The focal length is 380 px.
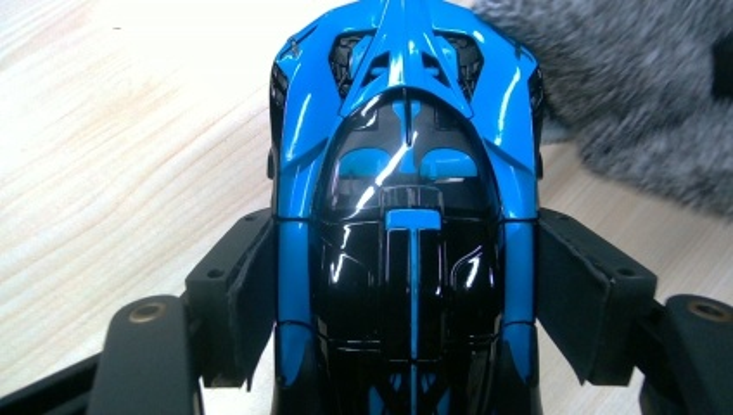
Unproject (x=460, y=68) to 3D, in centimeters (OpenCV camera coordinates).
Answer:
(2.1, -3.2, 8.6)

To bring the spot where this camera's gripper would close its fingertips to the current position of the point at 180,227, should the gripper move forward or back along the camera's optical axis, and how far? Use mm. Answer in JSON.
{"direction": "forward", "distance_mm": 68}

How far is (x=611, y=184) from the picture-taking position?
7.41 inches

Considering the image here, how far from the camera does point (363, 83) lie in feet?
0.28

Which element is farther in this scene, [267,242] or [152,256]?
[152,256]

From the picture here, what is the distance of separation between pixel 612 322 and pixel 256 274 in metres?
0.06

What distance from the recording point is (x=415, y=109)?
0.08m

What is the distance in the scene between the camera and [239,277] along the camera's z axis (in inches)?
2.58

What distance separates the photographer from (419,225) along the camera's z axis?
0.236 ft

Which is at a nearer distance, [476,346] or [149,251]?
[476,346]

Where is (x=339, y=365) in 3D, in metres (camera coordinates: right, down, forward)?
(-0.005, 0.031, 0.074)

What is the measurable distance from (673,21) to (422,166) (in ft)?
0.34

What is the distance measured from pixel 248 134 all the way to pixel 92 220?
0.09 m

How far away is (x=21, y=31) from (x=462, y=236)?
294 mm

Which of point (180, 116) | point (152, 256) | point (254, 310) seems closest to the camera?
point (254, 310)

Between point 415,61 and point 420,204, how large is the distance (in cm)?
3.4

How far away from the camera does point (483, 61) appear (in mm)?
84

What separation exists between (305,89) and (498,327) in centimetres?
6.6

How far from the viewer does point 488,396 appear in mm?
77

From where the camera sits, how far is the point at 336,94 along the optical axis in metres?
0.08

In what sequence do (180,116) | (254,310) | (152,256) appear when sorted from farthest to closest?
1. (180,116)
2. (152,256)
3. (254,310)

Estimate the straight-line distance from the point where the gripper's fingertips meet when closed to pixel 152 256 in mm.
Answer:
128

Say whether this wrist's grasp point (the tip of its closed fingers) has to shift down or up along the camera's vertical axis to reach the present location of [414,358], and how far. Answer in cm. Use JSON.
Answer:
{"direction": "down", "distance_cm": 2.1}

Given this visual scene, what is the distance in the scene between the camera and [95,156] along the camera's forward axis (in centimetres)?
19.5

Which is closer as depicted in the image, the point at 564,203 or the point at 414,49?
the point at 414,49

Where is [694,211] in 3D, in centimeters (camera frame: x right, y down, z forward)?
(16.1, 0.2, 18.3)

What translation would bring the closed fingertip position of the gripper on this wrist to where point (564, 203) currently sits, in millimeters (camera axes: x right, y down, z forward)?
(88, -10, 71)
